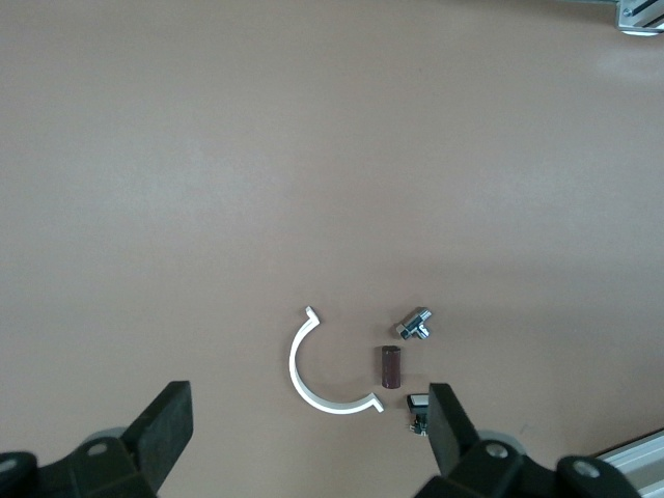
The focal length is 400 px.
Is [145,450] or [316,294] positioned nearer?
[145,450]

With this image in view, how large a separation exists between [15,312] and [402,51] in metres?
0.719

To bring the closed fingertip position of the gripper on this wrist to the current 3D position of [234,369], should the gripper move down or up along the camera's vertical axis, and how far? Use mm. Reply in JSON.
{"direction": "down", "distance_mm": 123}

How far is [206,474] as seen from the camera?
652 mm

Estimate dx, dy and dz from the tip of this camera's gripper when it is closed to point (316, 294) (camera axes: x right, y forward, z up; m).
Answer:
(-0.018, 0.470, -0.002)

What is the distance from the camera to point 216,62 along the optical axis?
59.9 centimetres

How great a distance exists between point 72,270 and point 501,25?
0.761 meters

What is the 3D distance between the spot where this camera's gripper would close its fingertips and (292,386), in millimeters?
507

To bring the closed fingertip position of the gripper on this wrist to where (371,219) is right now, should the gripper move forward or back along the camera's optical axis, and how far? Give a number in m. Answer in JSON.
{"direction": "forward", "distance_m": 0.463}

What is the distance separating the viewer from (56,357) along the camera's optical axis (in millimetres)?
627

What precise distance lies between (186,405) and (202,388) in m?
0.541

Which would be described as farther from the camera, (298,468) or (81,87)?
(298,468)

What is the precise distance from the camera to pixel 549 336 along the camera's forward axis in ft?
2.150

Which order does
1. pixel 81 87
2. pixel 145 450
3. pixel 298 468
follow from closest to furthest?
pixel 145 450
pixel 81 87
pixel 298 468

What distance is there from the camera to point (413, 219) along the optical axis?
63.0 centimetres

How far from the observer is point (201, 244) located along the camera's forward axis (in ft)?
2.036

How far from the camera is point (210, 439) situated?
25.48 inches

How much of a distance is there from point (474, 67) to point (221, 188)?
0.431m

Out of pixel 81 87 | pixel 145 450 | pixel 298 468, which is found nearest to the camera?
pixel 145 450

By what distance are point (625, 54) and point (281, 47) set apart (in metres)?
0.533

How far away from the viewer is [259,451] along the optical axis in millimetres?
652

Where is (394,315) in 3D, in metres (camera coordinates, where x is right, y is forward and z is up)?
(0.095, 0.642, -0.100)

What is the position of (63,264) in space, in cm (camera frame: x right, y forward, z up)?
(-41.9, 61.5, -1.6)

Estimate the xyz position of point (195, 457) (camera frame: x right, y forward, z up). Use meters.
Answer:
(-0.227, 0.649, -0.331)

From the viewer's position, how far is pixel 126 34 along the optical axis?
1.935 feet

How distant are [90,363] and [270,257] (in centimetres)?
33.1
